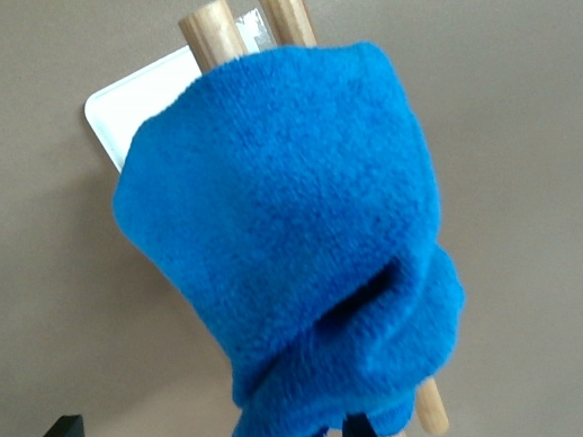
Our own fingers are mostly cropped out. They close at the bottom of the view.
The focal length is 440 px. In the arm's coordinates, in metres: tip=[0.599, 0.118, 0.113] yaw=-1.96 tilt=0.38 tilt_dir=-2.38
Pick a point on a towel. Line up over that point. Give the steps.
Towel: at (278, 195)
Where the gripper would land: (215, 422)
Offset right in the picture ≈ 0.008 m
Offset up in the picture ≈ 0.089 m
Picture right, in the arm's axes = (cos(yaw), sin(yaw)) = (cos(-1.96), sin(-1.96)) = (-0.379, -0.925)
Picture up, in the arm's axes = (-sin(yaw), cos(yaw)) = (0.925, -0.379)
Move = offset right × picture right + offset up × picture up = 0.008 × (-0.379, -0.925) + 0.089 × (0.925, -0.379) = (0.079, -0.041) m
New position = tip + move = (0.599, 0.118) + (0.079, -0.041) = (0.678, 0.077) m
Distance to move = √(0.079² + (-0.041)²) = 0.089 m
Lined up already (within 0.02 m)? 0.089 ≥ 0.02, so no
